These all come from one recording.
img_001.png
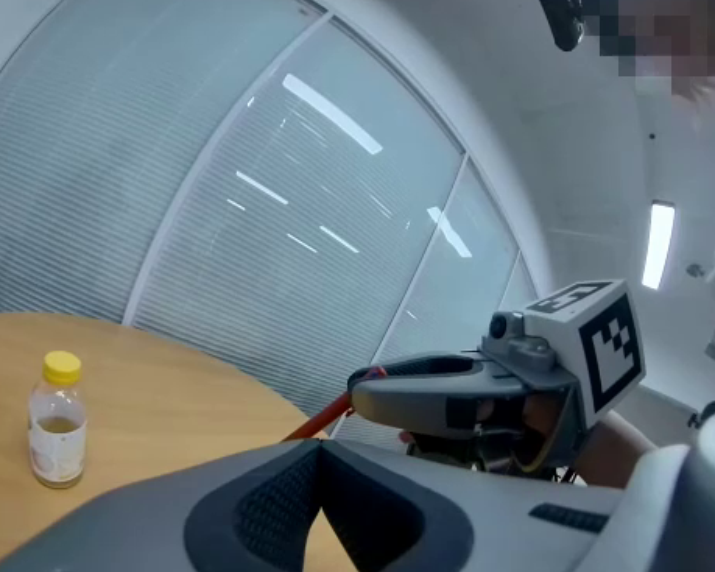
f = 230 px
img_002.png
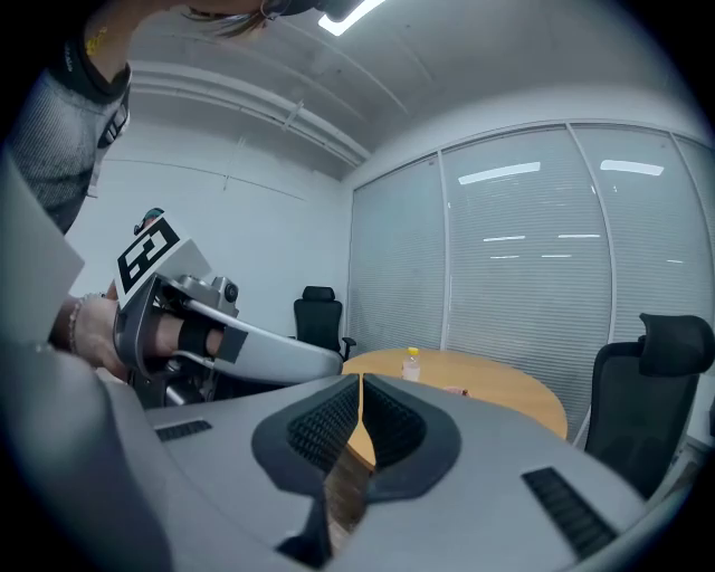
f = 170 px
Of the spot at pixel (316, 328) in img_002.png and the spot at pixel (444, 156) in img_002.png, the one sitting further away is the spot at pixel (316, 328) in img_002.png.
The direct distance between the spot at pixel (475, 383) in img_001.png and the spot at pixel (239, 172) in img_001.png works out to 94.0 cm.
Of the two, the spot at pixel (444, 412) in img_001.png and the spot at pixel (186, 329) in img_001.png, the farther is the spot at pixel (186, 329) in img_001.png.
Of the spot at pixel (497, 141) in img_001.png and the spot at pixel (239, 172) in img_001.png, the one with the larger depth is the spot at pixel (497, 141) in img_001.png.
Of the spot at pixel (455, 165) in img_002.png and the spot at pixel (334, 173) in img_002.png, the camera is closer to the spot at pixel (455, 165) in img_002.png.
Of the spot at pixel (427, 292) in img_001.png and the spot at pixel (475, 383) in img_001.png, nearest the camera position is the spot at pixel (475, 383) in img_001.png.
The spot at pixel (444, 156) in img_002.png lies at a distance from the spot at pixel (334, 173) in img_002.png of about 147.4 cm.
